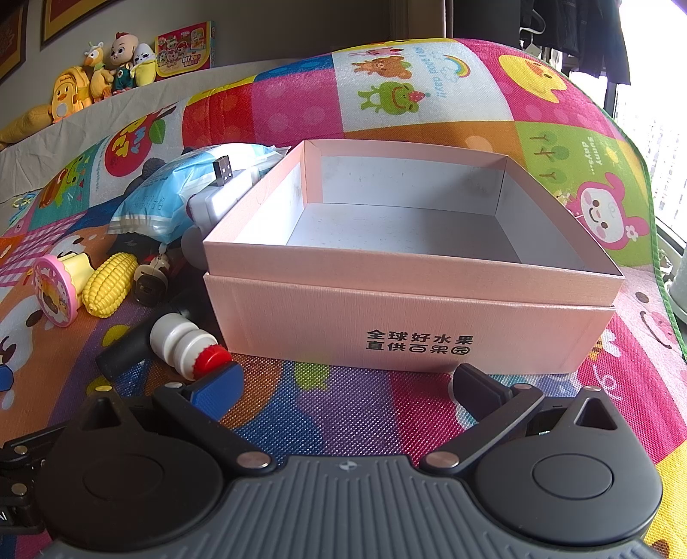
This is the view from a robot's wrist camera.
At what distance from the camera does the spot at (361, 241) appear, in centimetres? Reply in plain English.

Relative to the camera, the spot at (361, 241) sits at a depth of 25.1 centimetres.

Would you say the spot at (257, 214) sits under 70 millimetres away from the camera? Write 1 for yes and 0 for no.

0

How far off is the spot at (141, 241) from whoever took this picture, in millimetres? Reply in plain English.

Relative to the camera, the spot at (141, 241) sits at a depth of 196 millimetres.

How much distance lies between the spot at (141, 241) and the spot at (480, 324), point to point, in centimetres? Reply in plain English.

From the spot at (141, 241) to the spot at (480, 324) it is 22.4 centimetres.

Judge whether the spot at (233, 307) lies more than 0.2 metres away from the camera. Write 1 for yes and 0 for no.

0

